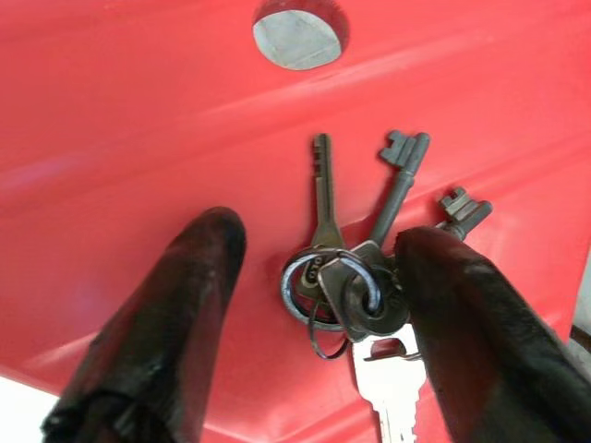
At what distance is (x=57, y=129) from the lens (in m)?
0.100

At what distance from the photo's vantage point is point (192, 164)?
10.8cm

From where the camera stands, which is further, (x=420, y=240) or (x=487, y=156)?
(x=487, y=156)

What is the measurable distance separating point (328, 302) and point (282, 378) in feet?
0.097

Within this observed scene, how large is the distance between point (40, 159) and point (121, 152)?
0.020 meters

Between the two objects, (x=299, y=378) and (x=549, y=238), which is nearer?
(x=299, y=378)

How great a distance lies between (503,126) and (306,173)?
7.4 cm

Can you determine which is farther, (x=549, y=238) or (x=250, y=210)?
(x=549, y=238)

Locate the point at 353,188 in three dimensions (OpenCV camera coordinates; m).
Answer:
(0.019, -0.009, 0.118)

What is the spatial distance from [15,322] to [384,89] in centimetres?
12.5

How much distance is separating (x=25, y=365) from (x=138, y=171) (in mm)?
58

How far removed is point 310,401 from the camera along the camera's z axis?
114 mm

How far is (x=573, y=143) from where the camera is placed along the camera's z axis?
0.136 meters

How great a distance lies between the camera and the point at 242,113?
11.2 cm

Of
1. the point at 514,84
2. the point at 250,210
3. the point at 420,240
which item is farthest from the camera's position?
the point at 514,84

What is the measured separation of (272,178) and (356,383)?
6.9cm

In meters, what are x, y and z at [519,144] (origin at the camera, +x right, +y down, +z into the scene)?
(0.080, -0.026, 0.131)

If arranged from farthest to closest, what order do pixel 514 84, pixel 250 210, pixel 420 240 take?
pixel 514 84 > pixel 250 210 > pixel 420 240

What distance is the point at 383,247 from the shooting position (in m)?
0.115

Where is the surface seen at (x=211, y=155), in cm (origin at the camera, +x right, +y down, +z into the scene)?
(-2.4, -1.8, 10.9)

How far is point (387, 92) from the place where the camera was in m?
0.120

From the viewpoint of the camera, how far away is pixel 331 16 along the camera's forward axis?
0.118 metres

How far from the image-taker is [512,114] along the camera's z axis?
131 mm
